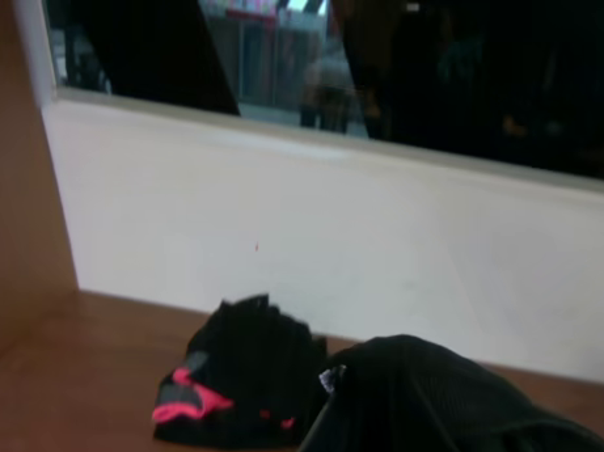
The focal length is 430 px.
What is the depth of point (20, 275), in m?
0.688
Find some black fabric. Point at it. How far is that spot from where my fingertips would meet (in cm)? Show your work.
Where the fingertips would meet: pixel (363, 386), depth ≈ 9.5 cm
Black fabric: pixel (261, 366), depth ≈ 59.9 cm
Forward = object depth - fingertip depth = 59.9 - 9.5 = 50.4 cm
Right of the fingertips ≈ -14.8 cm
Down from the fingertips ≈ 14.9 cm
Total distance = √(forward² + right² + down²) = √(50.4² + (-14.8)² + 14.9²) = 54.6 cm
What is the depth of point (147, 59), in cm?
66.9
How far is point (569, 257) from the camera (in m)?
0.707
